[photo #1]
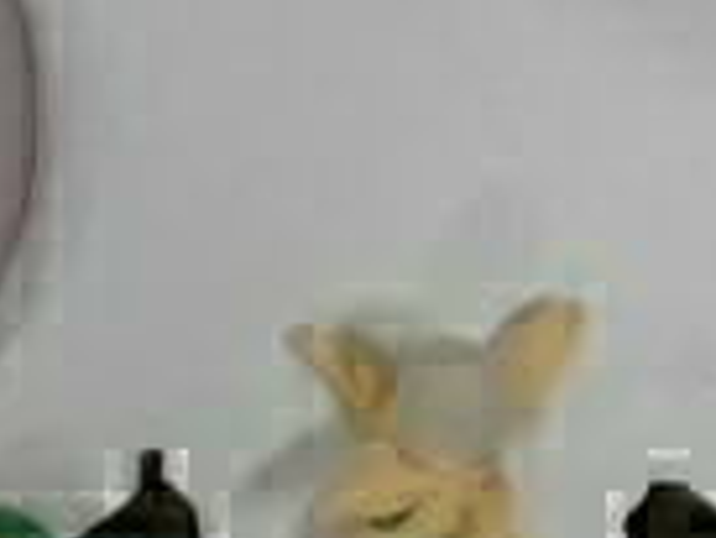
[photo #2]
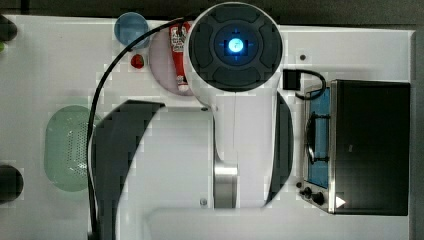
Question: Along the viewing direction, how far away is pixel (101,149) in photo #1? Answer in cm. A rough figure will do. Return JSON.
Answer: {"answer_cm": 58}

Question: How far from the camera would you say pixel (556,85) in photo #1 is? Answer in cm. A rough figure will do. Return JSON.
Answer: {"answer_cm": 61}

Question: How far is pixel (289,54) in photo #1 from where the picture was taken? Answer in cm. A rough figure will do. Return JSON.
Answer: {"answer_cm": 59}

